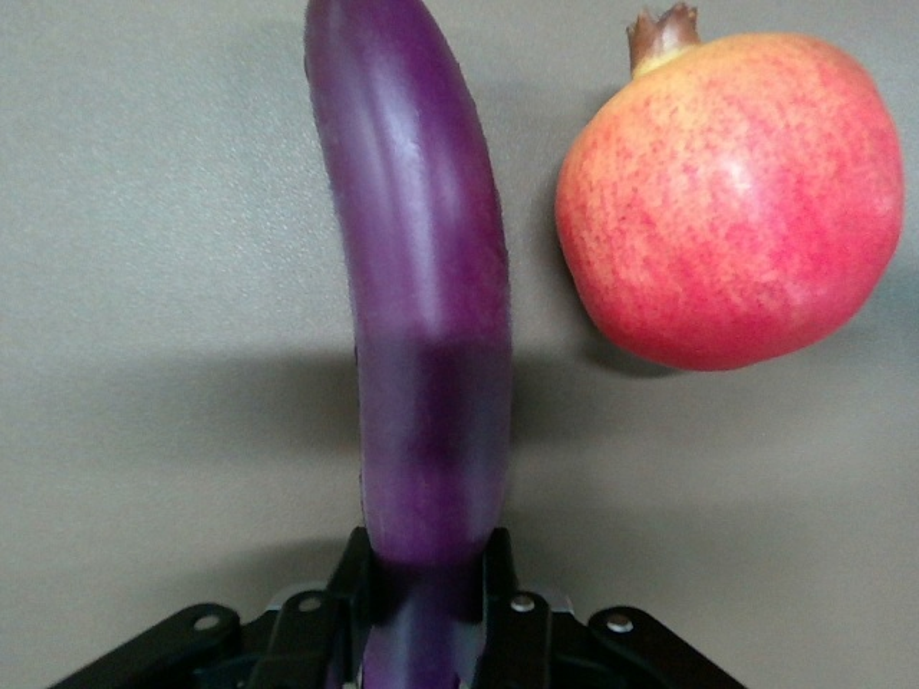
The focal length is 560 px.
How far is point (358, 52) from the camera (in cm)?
11.0
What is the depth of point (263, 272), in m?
0.15
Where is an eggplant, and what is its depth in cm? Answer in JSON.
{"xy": [425, 329], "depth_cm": 11.7}
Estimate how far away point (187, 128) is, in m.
0.15
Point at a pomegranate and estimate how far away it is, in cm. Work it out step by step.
Position in the image: (733, 201)
Edge pixels: (685, 369), (775, 34)
Apparent span = sqrt((775 - 685)^2 + (369 - 34)^2) = 347 px
Actual span ≈ 7.6 cm
Depth = focal length * actual span / apparent span = 560 * 7.6 / 347 = 12.3 cm
